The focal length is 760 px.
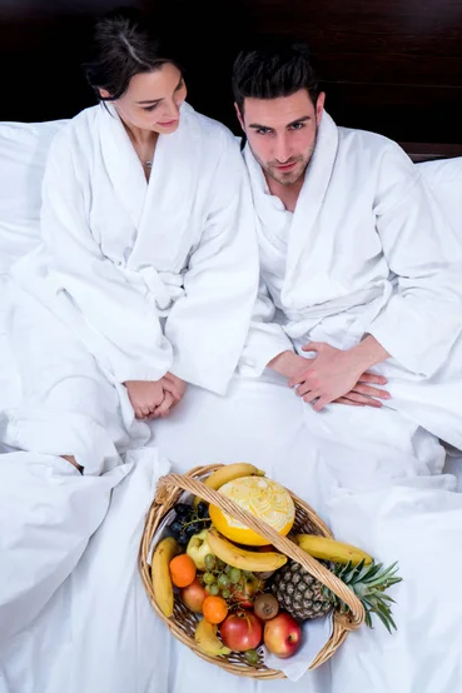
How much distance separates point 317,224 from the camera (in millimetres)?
1851

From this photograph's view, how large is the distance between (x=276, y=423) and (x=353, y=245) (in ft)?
1.55

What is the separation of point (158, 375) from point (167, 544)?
46cm

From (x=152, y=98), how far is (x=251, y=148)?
28 cm

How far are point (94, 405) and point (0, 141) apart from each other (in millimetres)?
852

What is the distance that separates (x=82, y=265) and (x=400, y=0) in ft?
3.37

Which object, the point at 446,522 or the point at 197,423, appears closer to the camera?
the point at 446,522

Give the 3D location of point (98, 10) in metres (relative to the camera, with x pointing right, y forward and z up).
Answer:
(-0.34, 1.97, 0.87)

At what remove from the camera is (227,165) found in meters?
1.88

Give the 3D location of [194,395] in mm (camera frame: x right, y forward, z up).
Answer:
(-92, 1947, -126)

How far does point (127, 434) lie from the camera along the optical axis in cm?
182

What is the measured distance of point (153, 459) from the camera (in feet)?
5.62

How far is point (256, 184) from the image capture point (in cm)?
189

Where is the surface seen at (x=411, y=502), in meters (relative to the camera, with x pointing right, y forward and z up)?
(0.37, 1.59, -0.32)

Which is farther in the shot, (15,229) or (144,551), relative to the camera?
(15,229)

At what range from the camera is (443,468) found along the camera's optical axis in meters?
1.88

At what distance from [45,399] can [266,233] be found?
68cm

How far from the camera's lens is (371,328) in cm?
184

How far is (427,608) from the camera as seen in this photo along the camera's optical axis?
144 cm

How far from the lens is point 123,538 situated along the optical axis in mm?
1585

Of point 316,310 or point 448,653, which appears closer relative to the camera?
point 448,653
